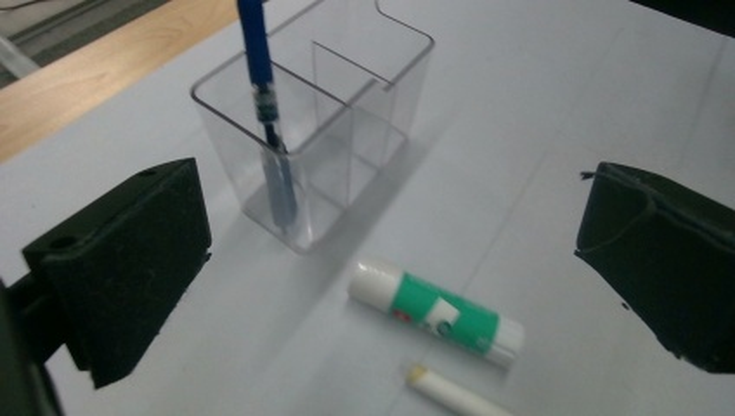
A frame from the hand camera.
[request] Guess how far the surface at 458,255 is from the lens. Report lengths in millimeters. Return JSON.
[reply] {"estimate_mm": 244}
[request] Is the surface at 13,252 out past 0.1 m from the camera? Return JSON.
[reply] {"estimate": true}
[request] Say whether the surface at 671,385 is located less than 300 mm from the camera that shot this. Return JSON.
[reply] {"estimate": true}
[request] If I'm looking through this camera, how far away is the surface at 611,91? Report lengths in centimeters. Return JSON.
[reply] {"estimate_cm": 33.8}
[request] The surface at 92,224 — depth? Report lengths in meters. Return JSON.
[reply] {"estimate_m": 0.060}
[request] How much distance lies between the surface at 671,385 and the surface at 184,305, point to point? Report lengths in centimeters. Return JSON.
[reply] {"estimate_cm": 28.1}
